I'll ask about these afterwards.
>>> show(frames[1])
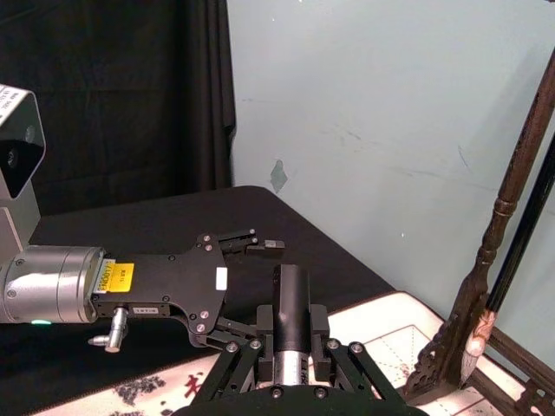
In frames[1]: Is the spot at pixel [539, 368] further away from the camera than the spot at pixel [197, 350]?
No.

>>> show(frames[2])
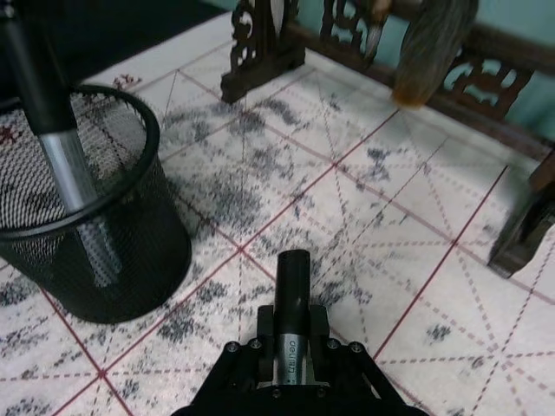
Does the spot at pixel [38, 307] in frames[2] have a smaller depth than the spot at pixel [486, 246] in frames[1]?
Yes.

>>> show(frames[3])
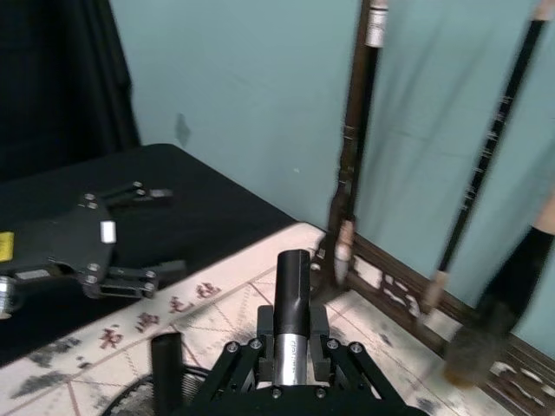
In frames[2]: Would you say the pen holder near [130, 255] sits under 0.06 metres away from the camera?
No.

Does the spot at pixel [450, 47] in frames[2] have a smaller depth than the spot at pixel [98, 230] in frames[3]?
Yes.

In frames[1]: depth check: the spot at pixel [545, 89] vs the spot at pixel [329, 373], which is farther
The spot at pixel [545, 89].

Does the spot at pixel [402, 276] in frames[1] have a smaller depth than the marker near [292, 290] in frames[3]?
No.

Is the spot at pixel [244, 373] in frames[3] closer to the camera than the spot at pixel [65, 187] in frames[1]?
Yes.

